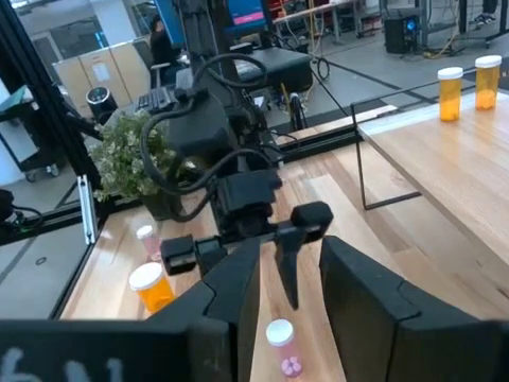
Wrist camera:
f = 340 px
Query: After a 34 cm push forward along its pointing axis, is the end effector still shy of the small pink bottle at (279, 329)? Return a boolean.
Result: false
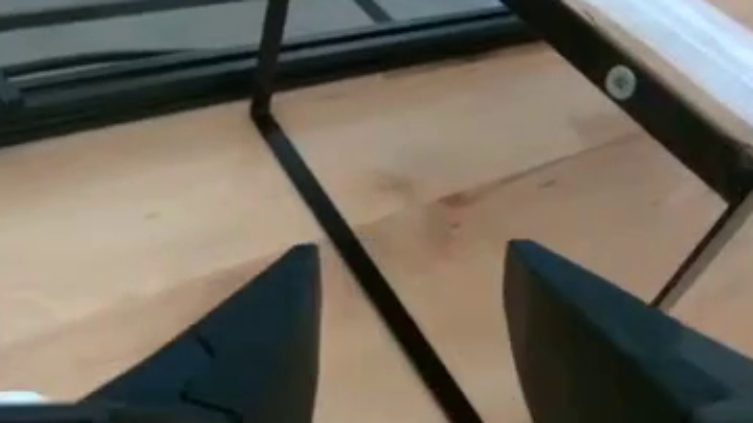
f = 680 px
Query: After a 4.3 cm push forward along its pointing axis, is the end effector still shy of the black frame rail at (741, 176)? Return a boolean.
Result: false
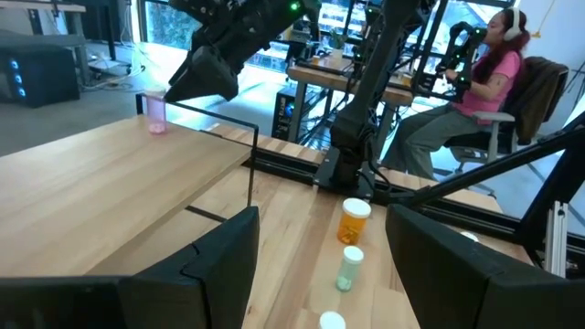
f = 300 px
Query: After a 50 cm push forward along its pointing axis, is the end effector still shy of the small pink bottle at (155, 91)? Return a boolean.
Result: false
